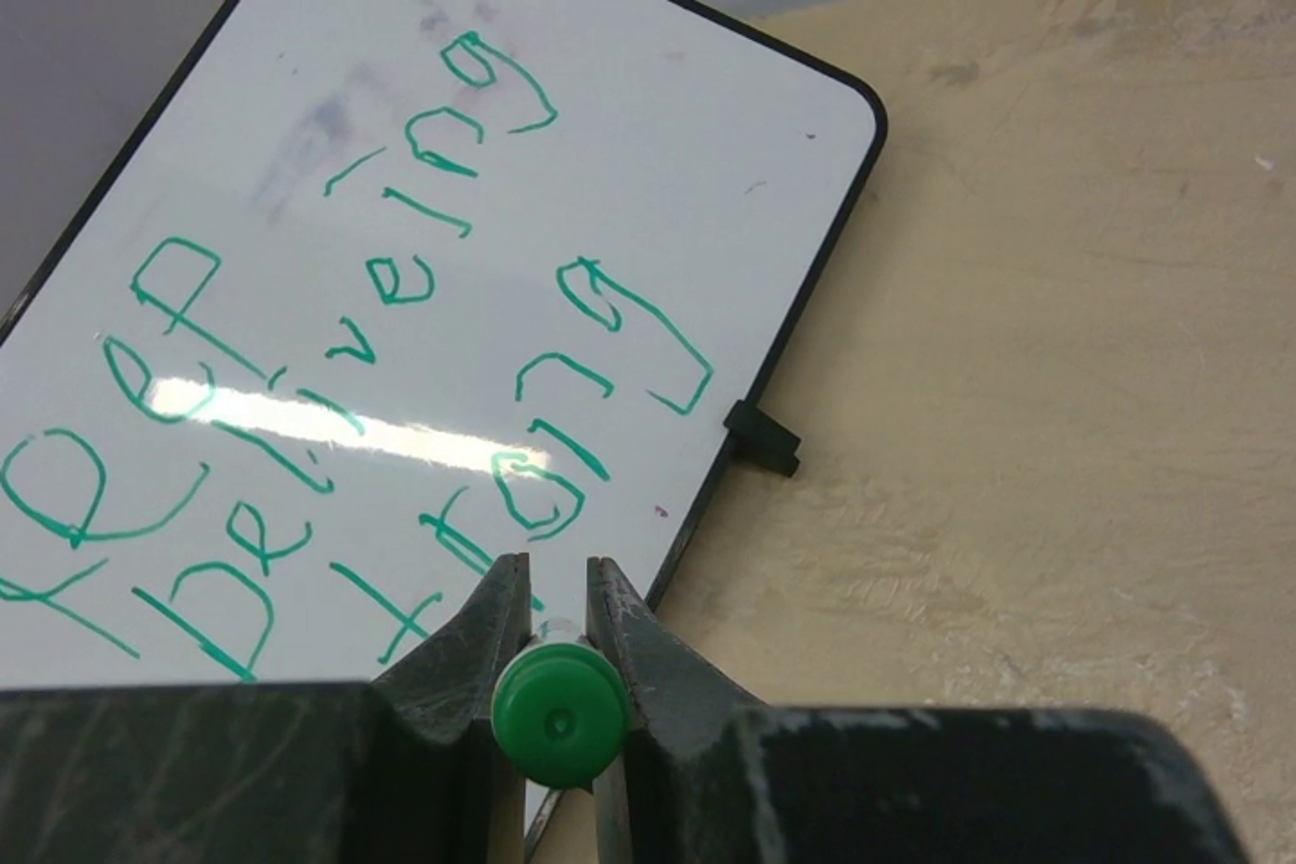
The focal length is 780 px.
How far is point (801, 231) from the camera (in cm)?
34.2
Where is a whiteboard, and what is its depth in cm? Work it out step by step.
Location: (396, 328)
Endpoints: (100, 189), (660, 579)
Apparent span = √((660 − 100)² + (579 − 189)²) = 682 px
Actual span ≈ 29.5 cm
Distance = focal length × actual span ÷ apparent span = 780 × 29.5 ÷ 682 = 33.7 cm
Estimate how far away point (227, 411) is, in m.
0.323
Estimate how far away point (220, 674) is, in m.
0.304
